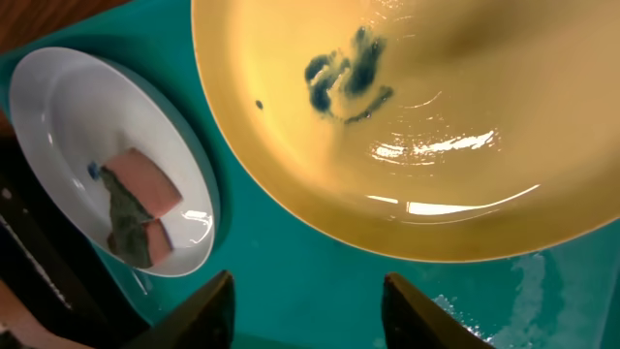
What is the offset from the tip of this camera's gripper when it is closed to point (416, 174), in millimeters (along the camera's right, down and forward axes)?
(58, -34, 71)

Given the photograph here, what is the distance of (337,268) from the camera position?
0.715ft

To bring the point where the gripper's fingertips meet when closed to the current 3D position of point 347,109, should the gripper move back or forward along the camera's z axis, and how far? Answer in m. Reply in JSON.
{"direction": "forward", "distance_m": 0.068}

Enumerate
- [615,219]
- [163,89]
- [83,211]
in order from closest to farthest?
[615,219] → [163,89] → [83,211]

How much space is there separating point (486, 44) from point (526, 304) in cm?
14.6

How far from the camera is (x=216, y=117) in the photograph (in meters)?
0.169

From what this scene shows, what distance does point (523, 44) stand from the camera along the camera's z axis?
0.408ft

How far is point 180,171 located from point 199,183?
0.054 feet

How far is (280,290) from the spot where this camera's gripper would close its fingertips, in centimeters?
17.0

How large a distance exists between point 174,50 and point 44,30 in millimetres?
115

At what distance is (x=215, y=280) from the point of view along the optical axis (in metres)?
0.084

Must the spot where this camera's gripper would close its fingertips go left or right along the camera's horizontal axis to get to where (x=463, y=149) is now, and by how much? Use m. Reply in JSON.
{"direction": "right", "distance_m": 0.076}

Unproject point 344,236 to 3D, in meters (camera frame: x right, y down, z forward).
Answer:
(0.021, 0.036, 0.179)

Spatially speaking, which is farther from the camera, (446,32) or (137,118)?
(137,118)

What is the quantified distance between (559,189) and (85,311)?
53.2cm

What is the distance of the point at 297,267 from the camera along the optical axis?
9.14 inches

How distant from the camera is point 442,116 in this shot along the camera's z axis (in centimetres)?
14.8

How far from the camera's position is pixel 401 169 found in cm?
16.7

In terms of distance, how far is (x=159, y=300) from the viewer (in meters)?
0.331

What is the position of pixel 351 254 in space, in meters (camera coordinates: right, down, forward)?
(0.029, 0.054, 0.208)

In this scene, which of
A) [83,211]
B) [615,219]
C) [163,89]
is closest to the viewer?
[615,219]

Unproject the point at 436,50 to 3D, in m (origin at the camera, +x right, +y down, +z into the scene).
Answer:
(0.056, -0.053, 0.136)

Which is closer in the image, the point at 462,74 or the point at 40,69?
the point at 462,74

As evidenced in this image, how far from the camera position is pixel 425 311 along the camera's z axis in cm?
6.7

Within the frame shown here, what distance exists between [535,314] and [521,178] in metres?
0.088

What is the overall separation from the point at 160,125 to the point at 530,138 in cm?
21.2

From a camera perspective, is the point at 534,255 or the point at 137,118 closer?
the point at 534,255
